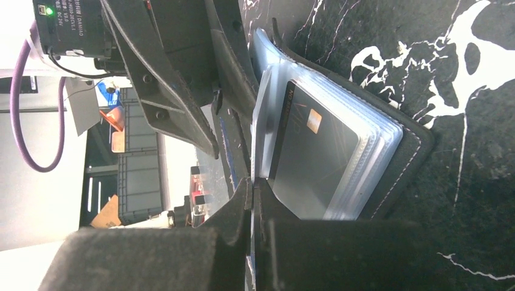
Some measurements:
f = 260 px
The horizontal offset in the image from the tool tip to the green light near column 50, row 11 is 15.5 centimeters to the left.
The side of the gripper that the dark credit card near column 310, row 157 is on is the right.
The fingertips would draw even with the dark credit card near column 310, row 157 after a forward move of 1.0 centimeters.
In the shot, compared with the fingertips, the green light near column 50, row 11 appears higher.
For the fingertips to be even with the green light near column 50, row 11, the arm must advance 12.8 centimeters.
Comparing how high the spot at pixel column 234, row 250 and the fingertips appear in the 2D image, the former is lower.
